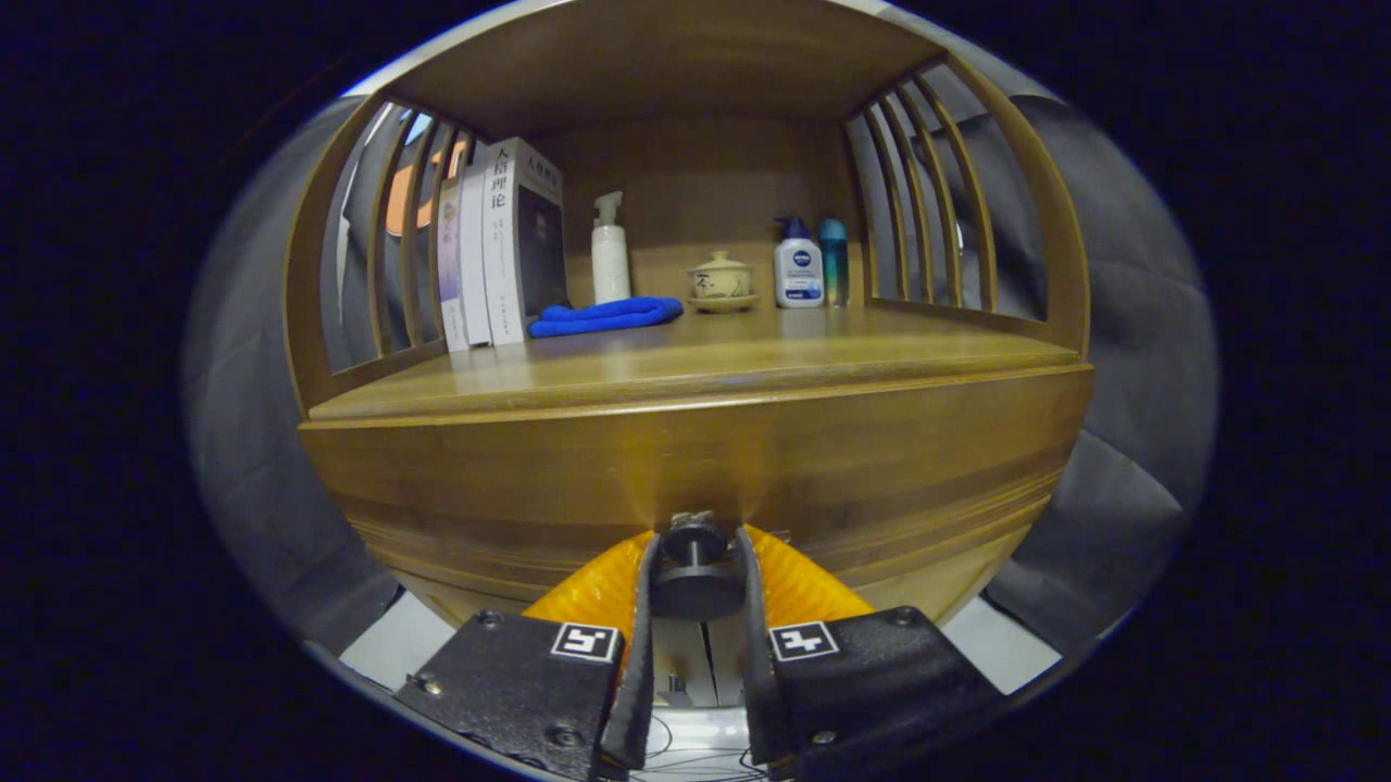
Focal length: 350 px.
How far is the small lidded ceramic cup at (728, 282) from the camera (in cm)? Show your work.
Physical span ~ 7.1 cm
Edge pixels: (690, 282), (752, 282)
Apparent span = 752 - 690 = 62 px
Depth = focal length * physical span / apparent span = 350 * 7.1 / 62 = 40.1 cm
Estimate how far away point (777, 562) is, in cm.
11.2
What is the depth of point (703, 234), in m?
0.420
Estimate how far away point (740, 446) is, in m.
0.128
